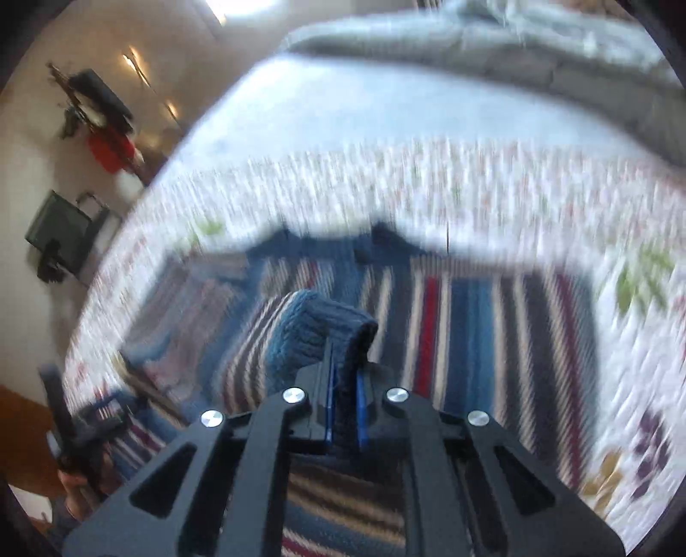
Measured in 3D, the distance from the spot at pixel [160, 232] to the spot at pixel [294, 496] is 0.50 m.
In the comparison between the spot at pixel [163, 294] and the spot at pixel [160, 232], the closer to the camera is the spot at pixel [163, 294].
The camera depth at the spot at pixel [506, 322] is 0.17 m.
In this image, the depth of the spot at pixel [222, 427] is roughly 0.06 m.
